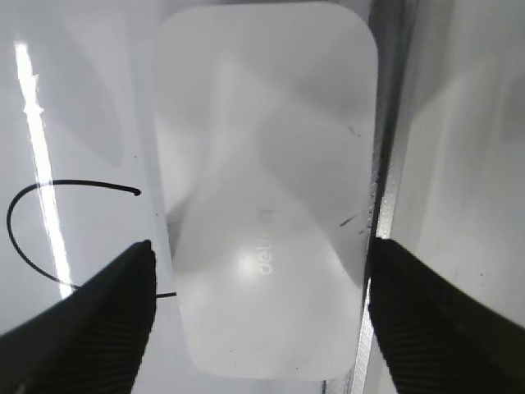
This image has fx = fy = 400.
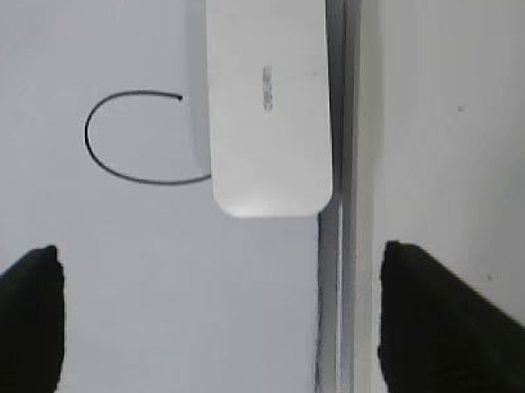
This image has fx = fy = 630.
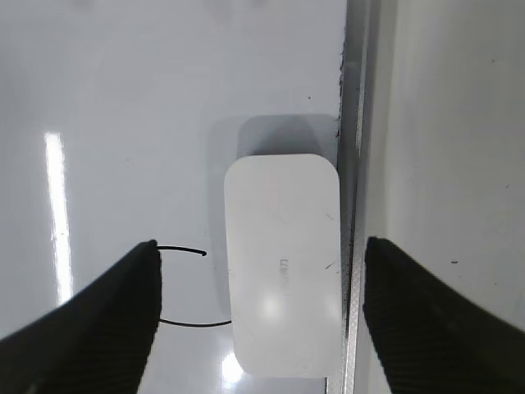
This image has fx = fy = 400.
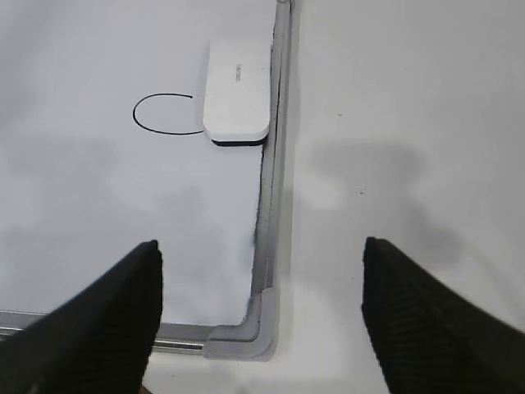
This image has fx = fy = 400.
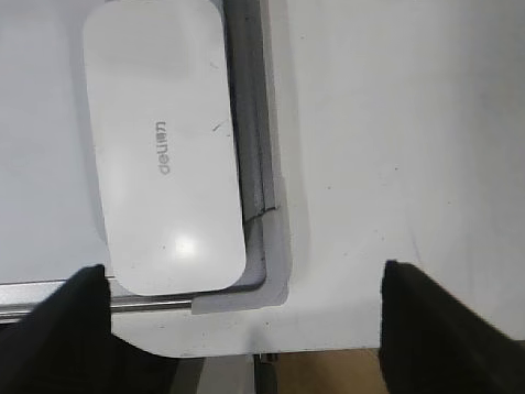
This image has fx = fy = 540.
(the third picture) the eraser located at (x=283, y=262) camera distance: 0.212 m
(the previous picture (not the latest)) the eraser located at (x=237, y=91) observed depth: 0.377 m
